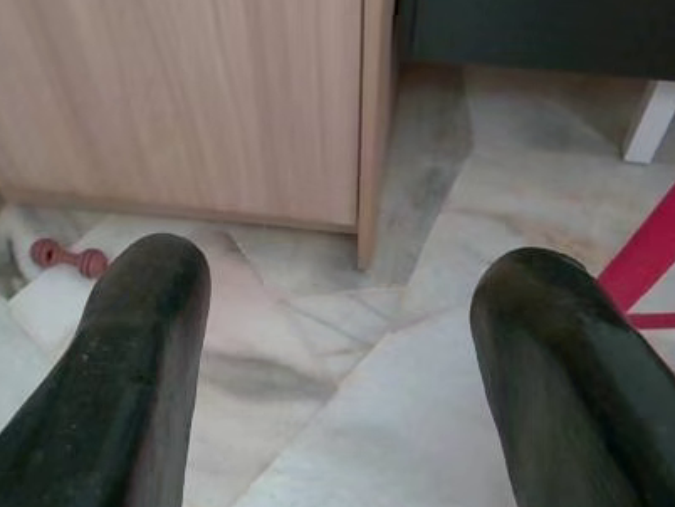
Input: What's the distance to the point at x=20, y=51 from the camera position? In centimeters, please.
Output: 68.7 centimetres
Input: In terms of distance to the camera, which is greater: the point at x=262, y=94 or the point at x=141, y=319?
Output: the point at x=262, y=94
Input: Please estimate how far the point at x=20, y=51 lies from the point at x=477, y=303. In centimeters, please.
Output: 71.5 centimetres
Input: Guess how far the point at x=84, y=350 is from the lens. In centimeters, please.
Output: 7.0 centimetres
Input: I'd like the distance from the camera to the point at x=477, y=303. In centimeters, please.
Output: 10.6 centimetres
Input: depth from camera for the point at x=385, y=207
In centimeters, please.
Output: 97.5 centimetres
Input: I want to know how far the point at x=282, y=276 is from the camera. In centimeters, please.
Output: 90.6 centimetres
